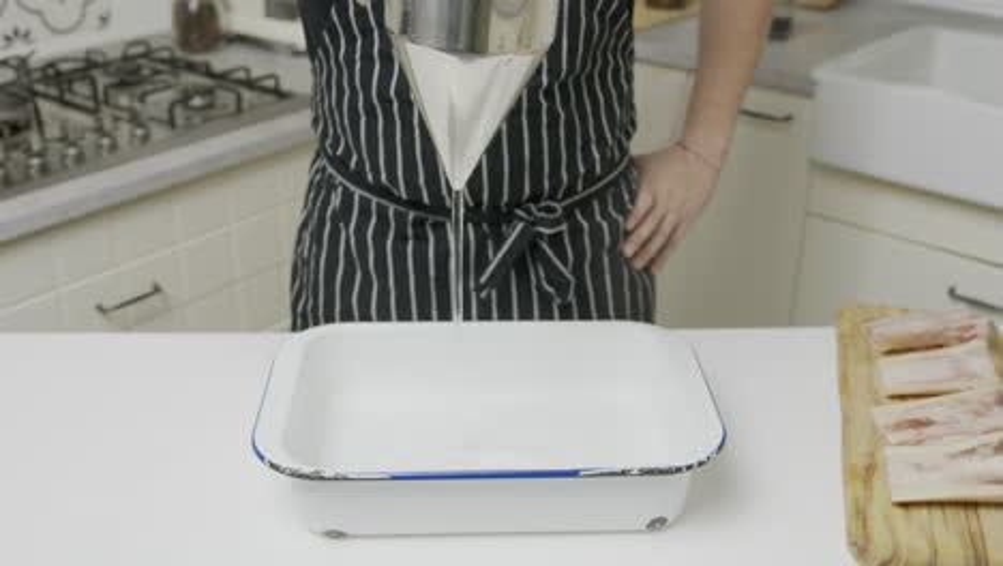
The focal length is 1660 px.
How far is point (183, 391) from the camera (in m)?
1.445
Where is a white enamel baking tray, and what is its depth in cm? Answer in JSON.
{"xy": [485, 425], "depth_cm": 136.7}
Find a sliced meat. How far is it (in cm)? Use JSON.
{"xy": [926, 329], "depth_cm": 144.7}
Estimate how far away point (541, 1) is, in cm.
122.9
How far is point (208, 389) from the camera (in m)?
1.448
